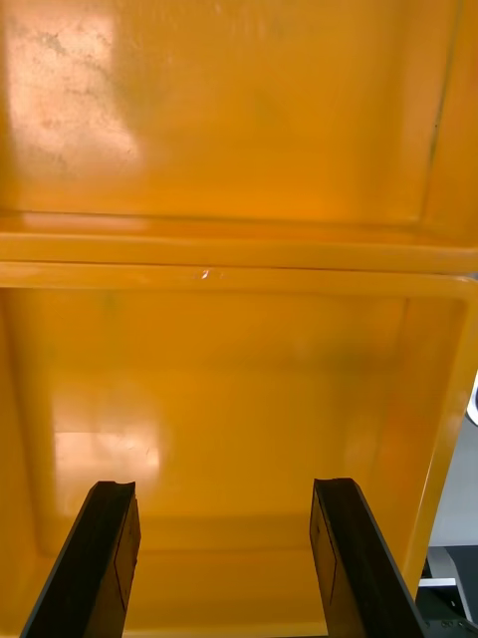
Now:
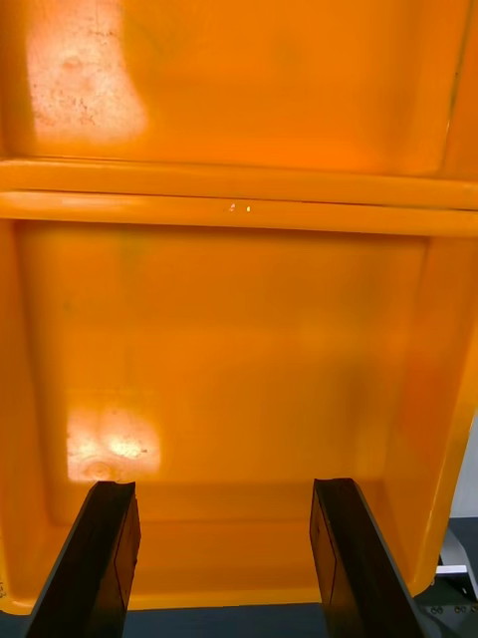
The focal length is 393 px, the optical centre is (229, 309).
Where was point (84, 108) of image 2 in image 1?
[63, 163]
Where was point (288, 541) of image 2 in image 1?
[271, 572]
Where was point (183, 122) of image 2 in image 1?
[162, 176]
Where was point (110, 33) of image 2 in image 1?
[87, 91]
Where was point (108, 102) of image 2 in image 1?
[86, 157]
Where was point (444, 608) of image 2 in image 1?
[431, 623]
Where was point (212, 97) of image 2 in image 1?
[190, 151]
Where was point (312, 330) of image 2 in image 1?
[293, 373]
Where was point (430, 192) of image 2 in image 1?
[403, 257]
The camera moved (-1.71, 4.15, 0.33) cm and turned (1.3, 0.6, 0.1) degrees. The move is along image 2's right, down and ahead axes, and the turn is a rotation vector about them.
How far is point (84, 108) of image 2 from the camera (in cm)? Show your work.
Same point in image 1: (63, 163)
Lens distortion: small
Corrected for the turn = (63, 163) rotated by (-1.3, -0.6, -0.1) degrees = (59, 173)
Shift in y = 173 − 108 = 65 px
Pixels from centre = 173 − 309 = -136 px
Depth = (focal length × move down − pixels from centre × move ahead) ÷ shift = (393 × 4.15 − (-136) × 0.33) ÷ 65 = (1630.95 − (-44.88)) ÷ 65 = 1675.83 ÷ 65 = 25.8 cm
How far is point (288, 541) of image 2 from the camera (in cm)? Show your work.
Same point in image 1: (271, 572)
Lens distortion: small
Corrected for the turn = (271, 572) rotated by (-1.3, -0.6, -0.1) degrees = (268, 585)
Shift in y = 585 − 541 = 44 px
Pixels from centre = 585 − 309 = 276 px
Depth = (focal length × move down − pixels from centre × move ahead) ÷ shift = (393 × 4.15 − 276 × 0.33) ÷ 44 = (1630.95 − 91.08) ÷ 44 = 1539.87 ÷ 44 = 35.0 cm
